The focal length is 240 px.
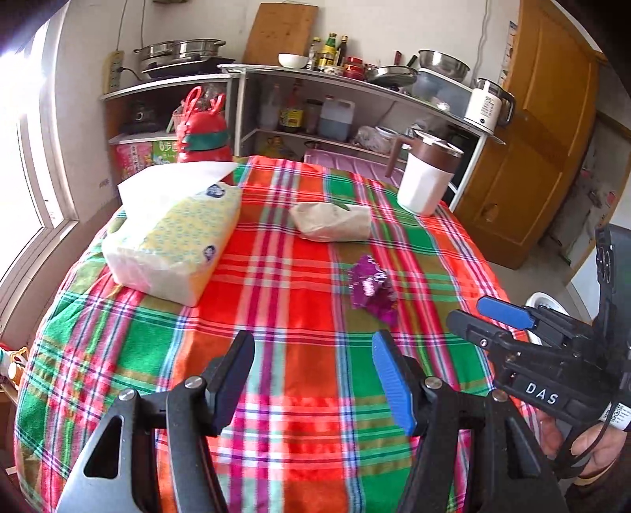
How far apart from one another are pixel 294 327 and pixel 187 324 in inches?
3.51

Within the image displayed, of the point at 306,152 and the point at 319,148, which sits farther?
the point at 319,148

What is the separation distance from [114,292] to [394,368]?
23.8 centimetres

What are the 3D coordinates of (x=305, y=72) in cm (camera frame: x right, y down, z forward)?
(-2.4, -67.9, 62.2)

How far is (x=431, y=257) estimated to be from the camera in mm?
304

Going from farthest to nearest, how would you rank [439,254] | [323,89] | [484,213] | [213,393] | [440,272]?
[484,213], [323,89], [439,254], [440,272], [213,393]

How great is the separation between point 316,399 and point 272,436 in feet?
0.139

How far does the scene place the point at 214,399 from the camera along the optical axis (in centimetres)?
6.6

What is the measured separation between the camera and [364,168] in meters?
1.028

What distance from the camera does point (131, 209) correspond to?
15.9 cm

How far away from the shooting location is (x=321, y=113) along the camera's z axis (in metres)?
0.985

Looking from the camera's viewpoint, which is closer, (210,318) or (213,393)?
(213,393)

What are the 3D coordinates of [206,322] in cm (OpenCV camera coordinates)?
(-8.6, 4.2, 18.3)

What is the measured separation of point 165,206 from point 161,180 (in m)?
0.025

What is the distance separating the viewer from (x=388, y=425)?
14.8 centimetres

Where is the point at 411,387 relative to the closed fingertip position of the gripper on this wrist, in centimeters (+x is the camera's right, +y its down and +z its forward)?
(3.5, 0.5, -5.9)

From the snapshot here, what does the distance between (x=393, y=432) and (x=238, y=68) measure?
1.024m

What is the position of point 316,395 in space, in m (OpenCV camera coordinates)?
(0.003, 0.090, 0.161)

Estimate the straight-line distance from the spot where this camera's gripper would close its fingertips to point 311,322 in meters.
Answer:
0.074

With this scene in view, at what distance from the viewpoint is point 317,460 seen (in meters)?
0.124

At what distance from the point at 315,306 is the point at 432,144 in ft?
0.993

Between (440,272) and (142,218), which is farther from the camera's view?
(440,272)

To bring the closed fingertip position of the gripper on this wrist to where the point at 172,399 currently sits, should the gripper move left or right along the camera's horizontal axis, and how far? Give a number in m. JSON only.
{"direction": "left", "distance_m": 0.045}

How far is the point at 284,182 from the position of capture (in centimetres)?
36.8

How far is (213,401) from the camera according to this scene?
66 mm

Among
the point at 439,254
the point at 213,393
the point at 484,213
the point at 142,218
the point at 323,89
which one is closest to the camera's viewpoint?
the point at 213,393

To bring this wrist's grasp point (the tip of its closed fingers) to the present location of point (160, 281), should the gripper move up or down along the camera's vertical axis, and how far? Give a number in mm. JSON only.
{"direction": "up", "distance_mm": 27}
